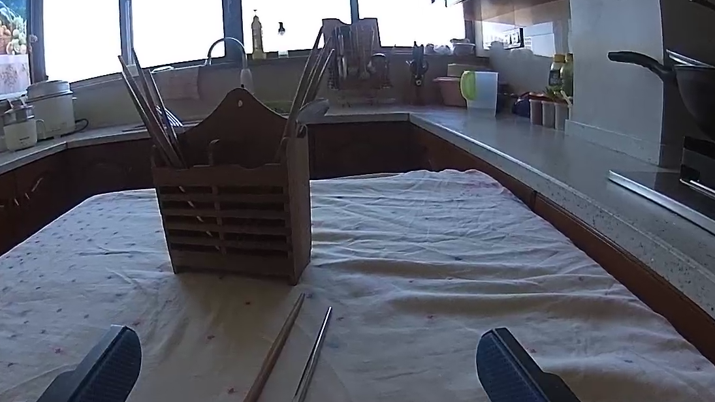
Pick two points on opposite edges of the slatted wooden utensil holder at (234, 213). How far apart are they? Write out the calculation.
True size ≈ 18.9 cm
Opposite edges: (227, 94), (234, 273)
Size in pixels = √((234 - 227)² + (273 - 94)²) = 179 px
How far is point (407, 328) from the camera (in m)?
0.30
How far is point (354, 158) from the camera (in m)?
1.49
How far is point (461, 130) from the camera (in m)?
0.92
